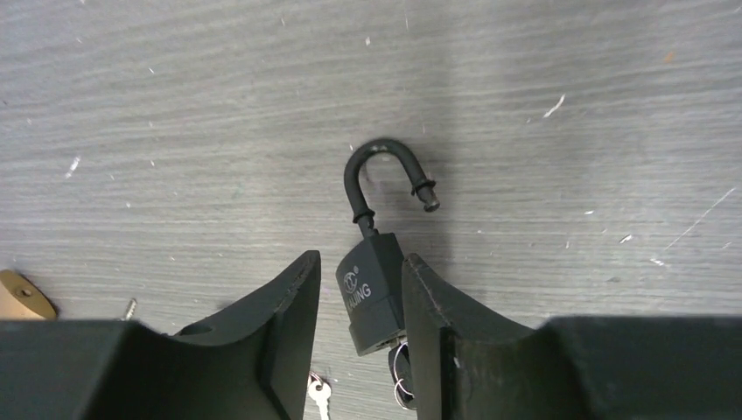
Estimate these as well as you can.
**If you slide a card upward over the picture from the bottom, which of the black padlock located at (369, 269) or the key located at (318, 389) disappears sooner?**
the key

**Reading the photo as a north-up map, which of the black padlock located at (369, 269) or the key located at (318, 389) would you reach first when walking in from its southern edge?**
the key

